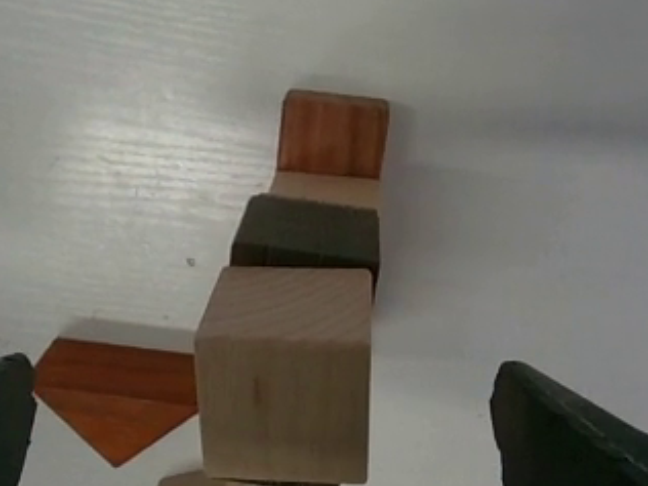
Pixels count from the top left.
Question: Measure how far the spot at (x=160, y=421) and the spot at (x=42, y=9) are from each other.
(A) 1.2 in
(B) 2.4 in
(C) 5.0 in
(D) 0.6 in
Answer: C

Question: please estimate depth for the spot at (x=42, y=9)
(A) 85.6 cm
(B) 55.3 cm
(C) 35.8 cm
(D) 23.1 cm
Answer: D

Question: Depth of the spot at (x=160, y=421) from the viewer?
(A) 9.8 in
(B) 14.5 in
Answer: A

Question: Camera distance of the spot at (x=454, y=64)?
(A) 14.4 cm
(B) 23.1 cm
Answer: B

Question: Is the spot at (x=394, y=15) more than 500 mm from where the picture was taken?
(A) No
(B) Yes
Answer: A

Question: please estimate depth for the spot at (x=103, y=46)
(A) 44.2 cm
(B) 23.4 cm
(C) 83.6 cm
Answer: B

